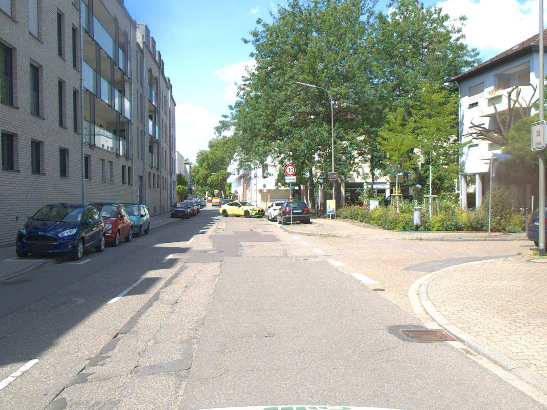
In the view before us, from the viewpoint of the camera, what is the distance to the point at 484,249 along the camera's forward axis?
54.3 feet

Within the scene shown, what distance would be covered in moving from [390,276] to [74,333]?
21.2 ft

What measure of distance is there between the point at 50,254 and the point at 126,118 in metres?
25.7

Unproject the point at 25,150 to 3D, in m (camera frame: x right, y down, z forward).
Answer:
(-9.00, -1.87, 20.06)

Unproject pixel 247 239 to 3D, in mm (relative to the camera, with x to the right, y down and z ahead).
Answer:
(-1018, 1289, 21655)

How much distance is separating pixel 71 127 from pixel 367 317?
21.9m

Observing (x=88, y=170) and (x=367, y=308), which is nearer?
(x=367, y=308)

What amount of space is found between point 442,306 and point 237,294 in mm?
3244

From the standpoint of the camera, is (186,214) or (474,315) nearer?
(474,315)

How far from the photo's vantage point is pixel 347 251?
16.4 meters

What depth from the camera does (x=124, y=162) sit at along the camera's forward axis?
37845mm

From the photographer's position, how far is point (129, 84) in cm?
4055

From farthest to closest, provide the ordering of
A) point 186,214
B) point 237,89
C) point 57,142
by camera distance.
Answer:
point 186,214 → point 237,89 → point 57,142

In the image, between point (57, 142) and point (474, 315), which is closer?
point (474, 315)

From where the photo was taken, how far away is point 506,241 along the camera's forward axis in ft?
65.0

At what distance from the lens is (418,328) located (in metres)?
6.74

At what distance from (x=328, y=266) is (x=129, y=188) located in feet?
93.8

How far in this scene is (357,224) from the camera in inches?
1158

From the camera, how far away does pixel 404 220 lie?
24.7 metres

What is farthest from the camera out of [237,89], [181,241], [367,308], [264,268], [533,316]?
[237,89]

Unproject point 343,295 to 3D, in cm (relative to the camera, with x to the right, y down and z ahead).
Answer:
(111, 138, 880)

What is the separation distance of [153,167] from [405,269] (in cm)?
4065

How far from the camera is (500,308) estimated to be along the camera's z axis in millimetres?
7570
